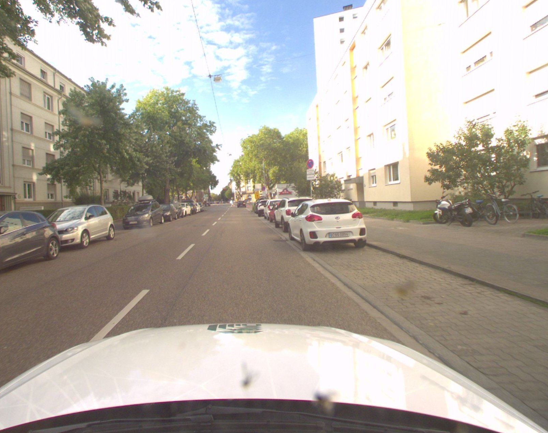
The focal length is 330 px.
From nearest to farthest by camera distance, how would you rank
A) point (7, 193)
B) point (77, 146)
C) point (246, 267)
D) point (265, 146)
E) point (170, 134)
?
point (246, 267), point (77, 146), point (7, 193), point (170, 134), point (265, 146)

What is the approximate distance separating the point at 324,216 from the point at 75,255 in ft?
24.1

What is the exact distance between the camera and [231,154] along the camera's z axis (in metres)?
51.7

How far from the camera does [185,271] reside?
6.82 meters

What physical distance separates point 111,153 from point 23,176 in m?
11.0

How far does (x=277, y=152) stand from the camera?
72529mm

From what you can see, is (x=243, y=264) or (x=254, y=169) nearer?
(x=243, y=264)

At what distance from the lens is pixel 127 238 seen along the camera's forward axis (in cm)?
1374

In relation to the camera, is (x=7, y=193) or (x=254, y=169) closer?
(x=7, y=193)

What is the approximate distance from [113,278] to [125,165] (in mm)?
18678

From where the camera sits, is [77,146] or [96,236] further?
[77,146]

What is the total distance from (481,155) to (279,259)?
34.2ft

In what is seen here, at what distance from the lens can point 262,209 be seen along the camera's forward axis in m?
29.8

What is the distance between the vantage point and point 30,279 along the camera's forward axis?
600 centimetres

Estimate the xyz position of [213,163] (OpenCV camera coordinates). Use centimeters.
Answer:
(-877, -734, 4550)

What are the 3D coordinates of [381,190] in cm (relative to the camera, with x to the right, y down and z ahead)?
(768, -195, 2530)

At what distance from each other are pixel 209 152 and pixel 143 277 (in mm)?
39299

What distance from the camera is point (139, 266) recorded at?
727cm

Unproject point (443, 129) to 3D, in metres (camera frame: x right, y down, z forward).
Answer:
(9.68, -5.03, 20.44)

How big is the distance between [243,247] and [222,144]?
38.9 meters

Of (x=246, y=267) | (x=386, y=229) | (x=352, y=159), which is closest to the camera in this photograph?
(x=246, y=267)

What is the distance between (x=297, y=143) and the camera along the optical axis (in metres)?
78.9

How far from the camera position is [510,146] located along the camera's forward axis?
1465 centimetres
